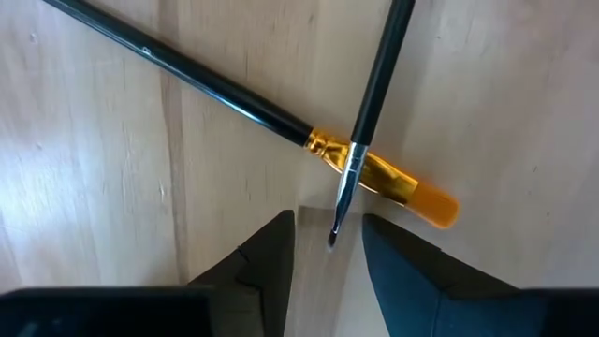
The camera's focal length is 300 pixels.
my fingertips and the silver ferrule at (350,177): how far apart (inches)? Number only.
0.9
